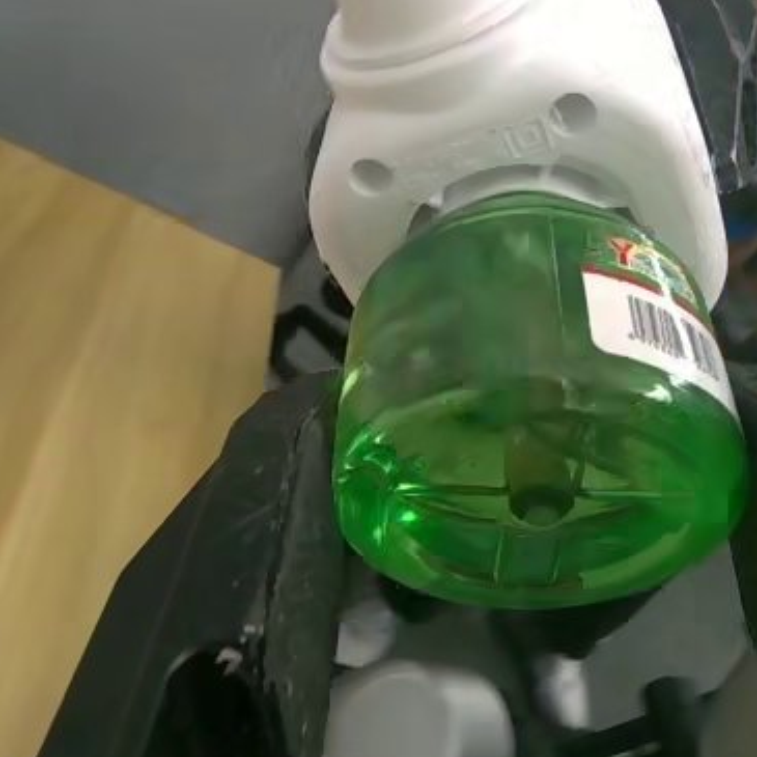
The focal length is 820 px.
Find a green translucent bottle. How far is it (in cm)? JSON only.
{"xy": [538, 453], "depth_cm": 7.7}
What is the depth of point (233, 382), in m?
0.472
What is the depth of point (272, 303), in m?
0.554
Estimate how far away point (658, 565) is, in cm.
8.6
